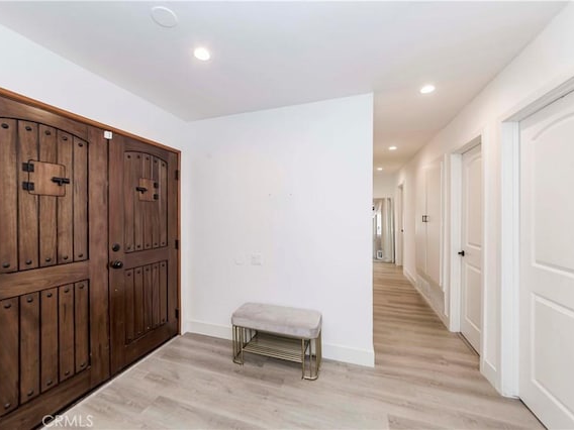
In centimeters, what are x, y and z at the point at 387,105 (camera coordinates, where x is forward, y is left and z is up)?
(258, -106, 117)

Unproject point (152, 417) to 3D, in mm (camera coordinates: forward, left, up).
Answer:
(1632, 957, -1432)

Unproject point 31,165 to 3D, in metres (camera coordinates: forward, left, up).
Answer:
(1.49, 1.69, 0.33)

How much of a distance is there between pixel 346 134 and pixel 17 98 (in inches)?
96.8

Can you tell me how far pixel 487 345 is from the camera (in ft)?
6.93

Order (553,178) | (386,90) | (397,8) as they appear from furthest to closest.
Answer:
(386,90), (553,178), (397,8)

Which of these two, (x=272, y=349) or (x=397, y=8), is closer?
(x=397, y=8)

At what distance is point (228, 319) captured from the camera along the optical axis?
2.73 metres

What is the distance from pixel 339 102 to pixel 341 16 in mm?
987

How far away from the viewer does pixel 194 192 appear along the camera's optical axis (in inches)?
112

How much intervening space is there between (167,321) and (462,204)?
3675 millimetres

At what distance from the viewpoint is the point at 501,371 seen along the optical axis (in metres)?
1.92

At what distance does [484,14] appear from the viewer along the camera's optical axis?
1396 millimetres

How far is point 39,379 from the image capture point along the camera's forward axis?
153cm

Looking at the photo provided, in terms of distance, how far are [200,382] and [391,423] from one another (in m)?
1.50

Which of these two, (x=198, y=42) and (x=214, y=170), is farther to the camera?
(x=214, y=170)

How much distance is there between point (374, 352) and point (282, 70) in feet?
9.03

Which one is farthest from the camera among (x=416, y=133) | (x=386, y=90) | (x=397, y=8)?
(x=416, y=133)

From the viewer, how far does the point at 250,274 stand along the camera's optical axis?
8.75 feet

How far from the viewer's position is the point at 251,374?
212 cm

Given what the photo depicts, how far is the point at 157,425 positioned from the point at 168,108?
2803 mm

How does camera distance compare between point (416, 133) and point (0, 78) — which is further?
point (416, 133)

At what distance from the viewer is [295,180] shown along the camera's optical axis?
2506mm
